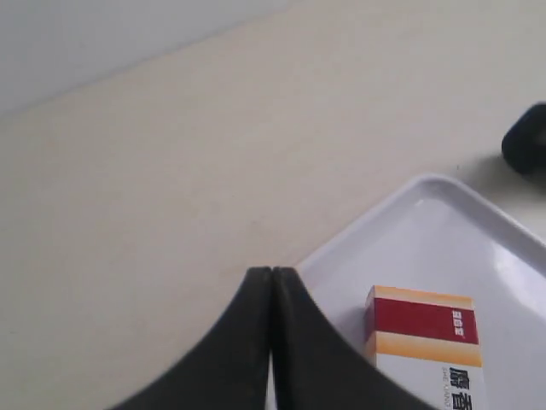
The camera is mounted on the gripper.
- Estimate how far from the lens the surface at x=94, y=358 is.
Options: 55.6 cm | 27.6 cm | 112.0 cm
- 27.6 cm
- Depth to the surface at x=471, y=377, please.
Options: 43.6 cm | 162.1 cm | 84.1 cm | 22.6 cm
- 22.6 cm
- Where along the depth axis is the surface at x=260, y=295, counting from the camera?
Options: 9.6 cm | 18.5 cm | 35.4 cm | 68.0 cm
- 9.6 cm
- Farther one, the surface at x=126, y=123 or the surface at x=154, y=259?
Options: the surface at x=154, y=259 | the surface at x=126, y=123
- the surface at x=126, y=123
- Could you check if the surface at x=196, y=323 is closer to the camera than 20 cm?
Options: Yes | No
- No
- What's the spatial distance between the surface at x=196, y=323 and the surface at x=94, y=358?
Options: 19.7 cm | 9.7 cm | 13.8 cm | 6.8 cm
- 6.8 cm
